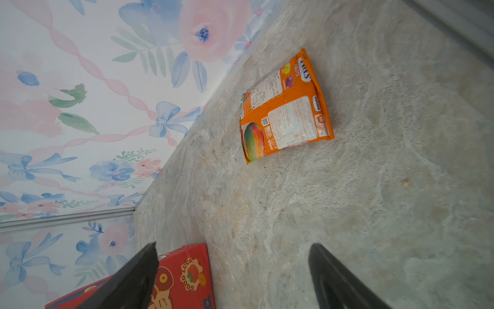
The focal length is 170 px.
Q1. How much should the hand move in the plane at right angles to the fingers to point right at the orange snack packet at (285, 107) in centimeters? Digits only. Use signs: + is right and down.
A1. [7.9, -3.2]

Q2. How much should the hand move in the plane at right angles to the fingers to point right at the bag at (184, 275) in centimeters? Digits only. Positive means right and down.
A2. [-9.8, 27.9]

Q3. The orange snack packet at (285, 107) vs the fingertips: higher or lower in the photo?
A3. higher

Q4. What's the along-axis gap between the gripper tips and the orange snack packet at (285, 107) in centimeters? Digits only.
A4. 19.3

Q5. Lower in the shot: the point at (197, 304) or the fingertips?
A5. the point at (197, 304)

